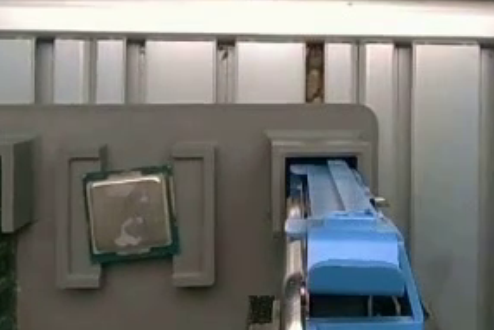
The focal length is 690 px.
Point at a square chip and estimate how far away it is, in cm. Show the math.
Position in the image: (128, 203)
Endpoints: (126, 171), (135, 257)
Size in pixels = sqrt((135 - 126)**2 + (257 - 171)**2) = 86 px
Real size ~ 3.6 cm
Depth = focal length * real size / size in pixels = 690 * 3.6 / 86 = 28.9 cm
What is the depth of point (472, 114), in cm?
31.6
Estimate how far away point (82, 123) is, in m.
0.299
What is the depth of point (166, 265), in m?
0.294
